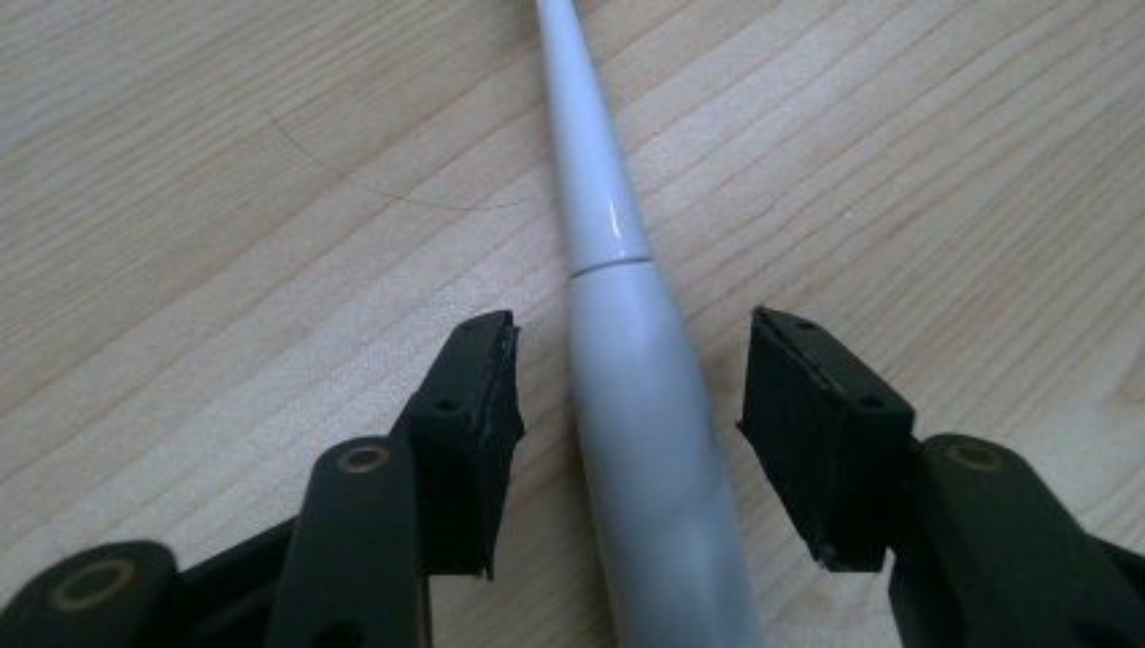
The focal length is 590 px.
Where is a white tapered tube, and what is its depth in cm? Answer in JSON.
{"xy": [681, 600], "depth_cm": 9.3}
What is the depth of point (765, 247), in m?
0.119
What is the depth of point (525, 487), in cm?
11.4
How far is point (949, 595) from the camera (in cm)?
5.8
